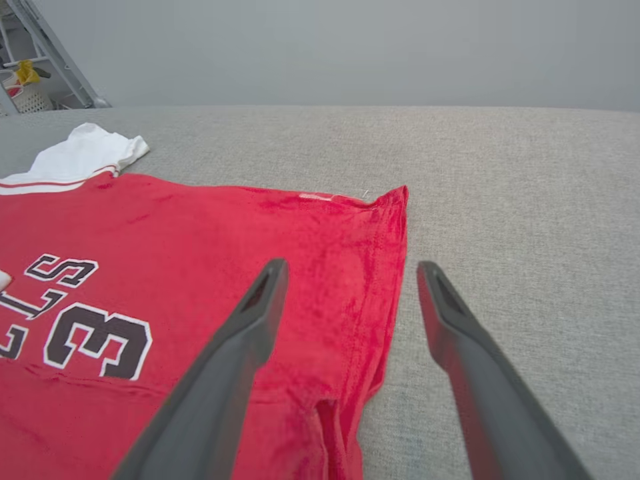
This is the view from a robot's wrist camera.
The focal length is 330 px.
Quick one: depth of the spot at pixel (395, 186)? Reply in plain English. Measured from the camera, the spot at pixel (395, 186) is 27.3 cm away.
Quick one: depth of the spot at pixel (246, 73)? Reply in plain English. Measured from the camera, the spot at pixel (246, 73) is 60.7 cm away.
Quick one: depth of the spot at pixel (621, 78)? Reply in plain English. Measured from the camera, the spot at pixel (621, 78) is 41.3 cm away.
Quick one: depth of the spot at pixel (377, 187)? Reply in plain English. Measured from the camera, the spot at pixel (377, 187) is 27.4 cm away.
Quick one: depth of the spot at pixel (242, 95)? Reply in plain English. Measured from the camera, the spot at pixel (242, 95) is 65.1 cm away.
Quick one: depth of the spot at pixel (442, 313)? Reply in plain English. Measured from the camera, the spot at pixel (442, 313) is 8.3 cm away.
